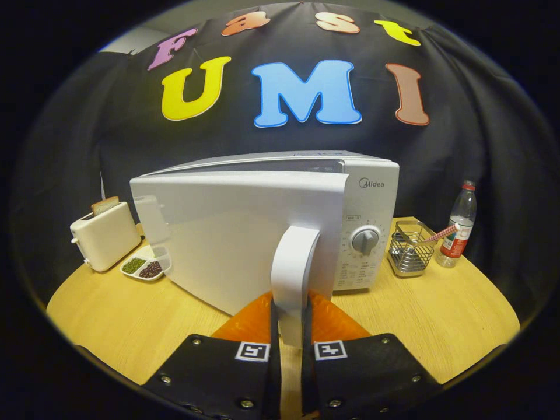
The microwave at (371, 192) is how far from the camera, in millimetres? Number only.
209

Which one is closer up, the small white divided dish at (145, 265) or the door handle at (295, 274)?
door handle

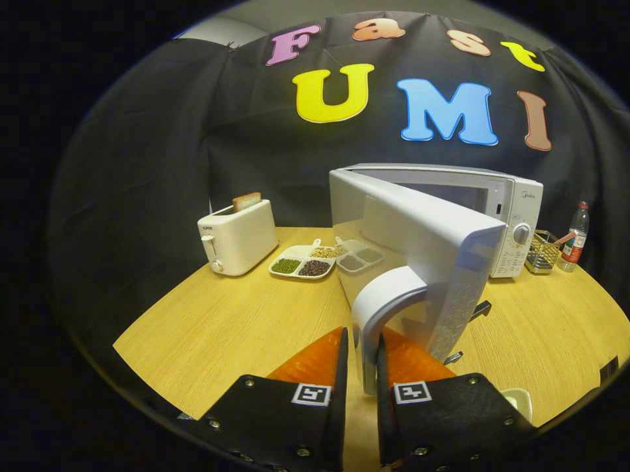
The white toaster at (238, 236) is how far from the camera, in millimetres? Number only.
476

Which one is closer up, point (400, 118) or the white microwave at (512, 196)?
white microwave at (512, 196)

